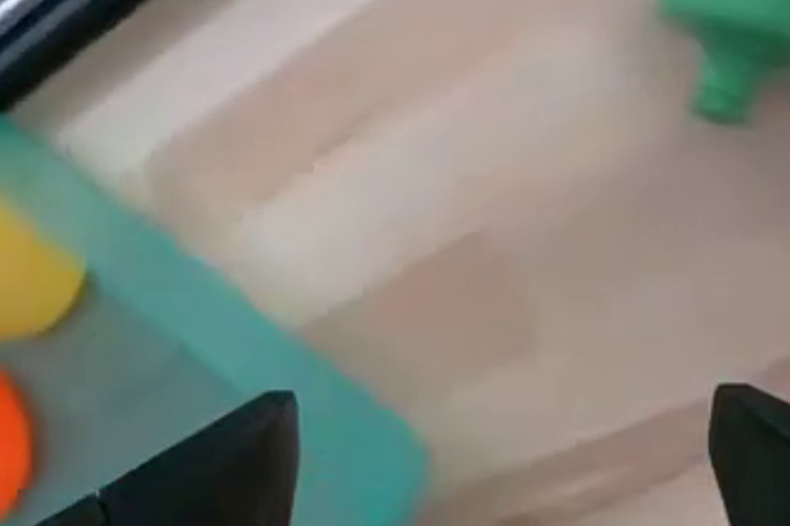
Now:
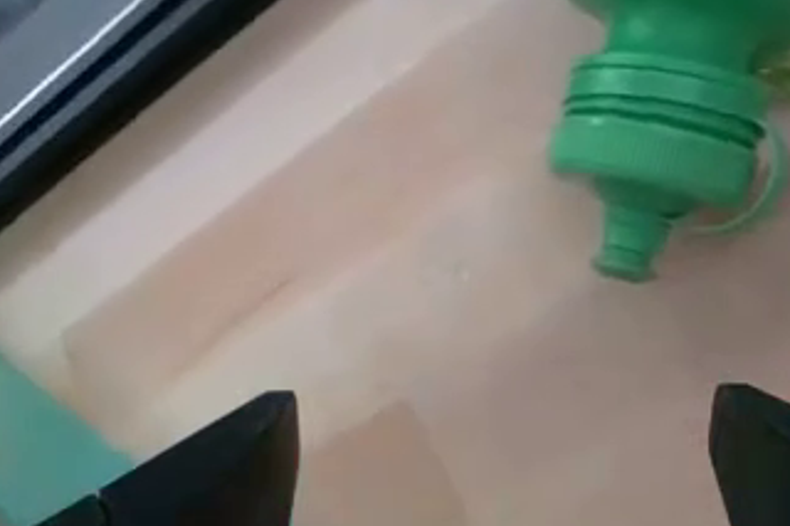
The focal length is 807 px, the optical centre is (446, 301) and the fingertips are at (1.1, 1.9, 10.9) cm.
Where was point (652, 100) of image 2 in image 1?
out of view
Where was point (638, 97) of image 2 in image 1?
out of view
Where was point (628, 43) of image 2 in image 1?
out of view
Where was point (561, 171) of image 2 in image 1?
[667, 13]
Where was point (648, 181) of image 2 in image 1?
[752, 27]
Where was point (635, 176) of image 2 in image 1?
[741, 21]
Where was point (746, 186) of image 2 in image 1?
out of view
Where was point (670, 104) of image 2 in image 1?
out of view
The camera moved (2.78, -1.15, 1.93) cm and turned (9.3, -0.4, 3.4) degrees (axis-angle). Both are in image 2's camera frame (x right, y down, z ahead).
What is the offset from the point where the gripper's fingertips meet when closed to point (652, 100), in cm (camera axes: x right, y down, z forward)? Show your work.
Match in image 1: out of view, so can't triangulate
Depth ≈ 17.4 cm
Right of the camera = (x − centre x) × depth ÷ focal length = (652 − 446) × 17.4 ÷ 807 = 4.4 cm
Down from the camera = (y − centre y) × depth ÷ focal length = (100 − 301) × 17.4 ÷ 807 = -4.3 cm
Offset = (right, down, depth) − fingertips = (4.4, -4.3, 17.4) − (1.1, 1.9, 10.9) = (3.3, -6.2, 6.5) cm
Between the fingers? no
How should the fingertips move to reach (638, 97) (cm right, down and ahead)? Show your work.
Match in image 1: out of view, so can't triangulate
Depth ≈ 17.6 cm
Right of the camera = (x − centre x) × depth ÷ focal length = (638 − 446) × 17.6 ÷ 807 = 4.2 cm
Down from the camera = (y − centre y) × depth ÷ focal length = (97 − 301) × 17.6 ÷ 807 = -4.4 cm
Offset = (right, down, depth) − fingertips = (4.2, -4.4, 17.6) − (1.1, 1.9, 10.9) = (3.1, -6.3, 6.7) cm
Between the fingers? no
